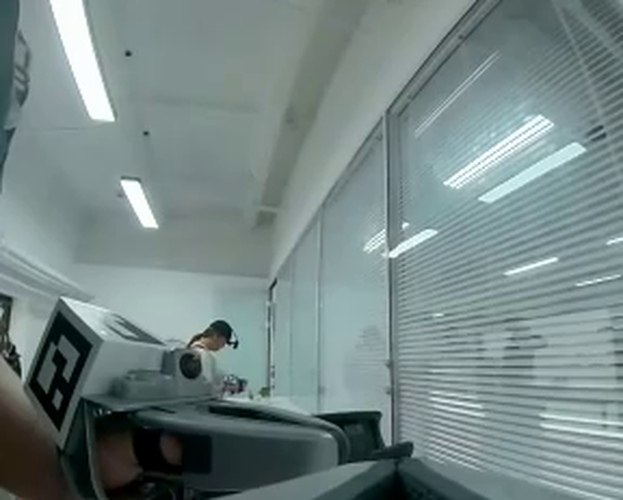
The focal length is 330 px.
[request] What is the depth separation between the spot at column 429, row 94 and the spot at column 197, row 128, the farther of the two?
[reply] about 7.3 ft
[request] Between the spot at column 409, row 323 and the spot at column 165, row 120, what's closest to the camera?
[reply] the spot at column 409, row 323
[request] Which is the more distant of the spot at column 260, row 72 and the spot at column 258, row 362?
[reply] the spot at column 258, row 362
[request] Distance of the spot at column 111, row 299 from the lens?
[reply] about 15.8 ft
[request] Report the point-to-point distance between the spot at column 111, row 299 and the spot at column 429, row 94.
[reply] about 16.9 ft
